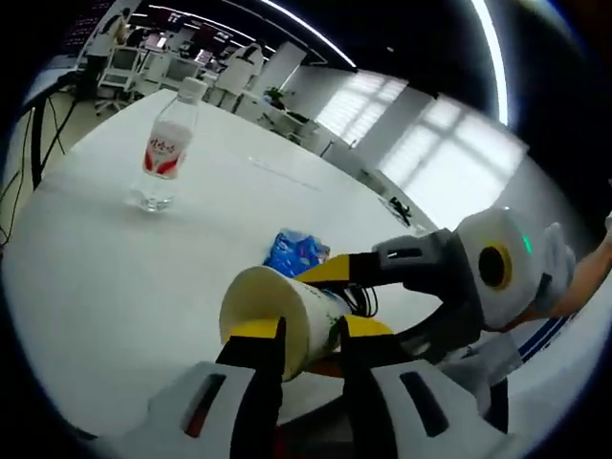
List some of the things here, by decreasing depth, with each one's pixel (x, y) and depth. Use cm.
1. green potted plant: [275, 95], 313.2 cm
2. blue plastic snack package: [292, 253], 30.4 cm
3. clear plastic water bottle: [171, 134], 16.1 cm

